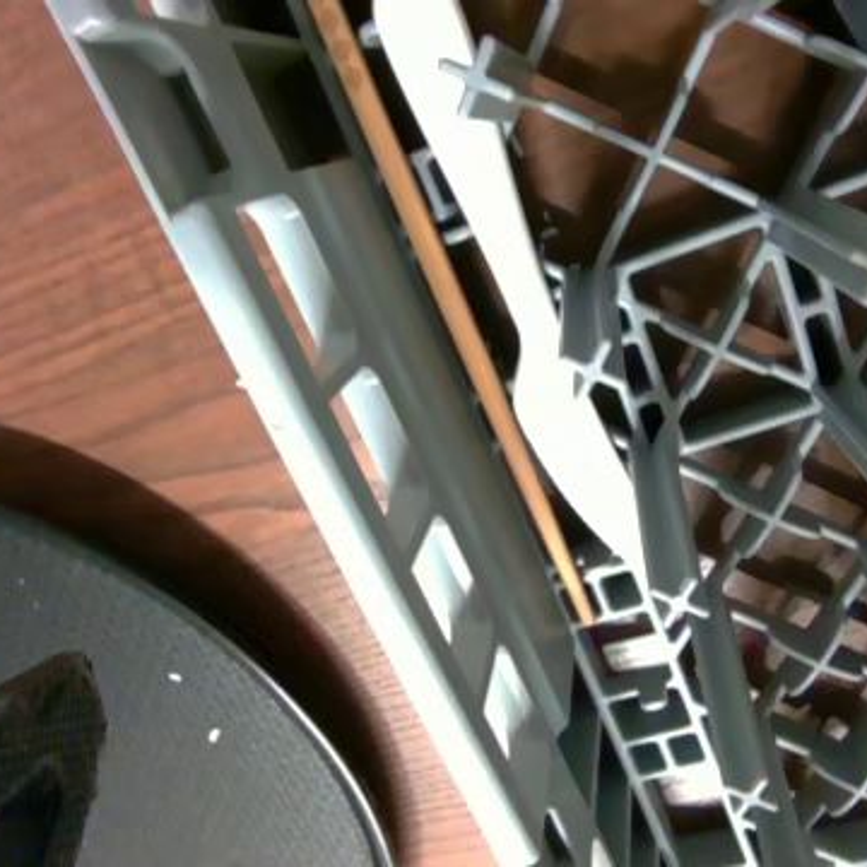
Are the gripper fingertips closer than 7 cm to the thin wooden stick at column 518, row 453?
No.

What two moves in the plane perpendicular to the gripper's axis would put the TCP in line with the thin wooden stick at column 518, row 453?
Right 0.5 cm / down 2.9 cm.

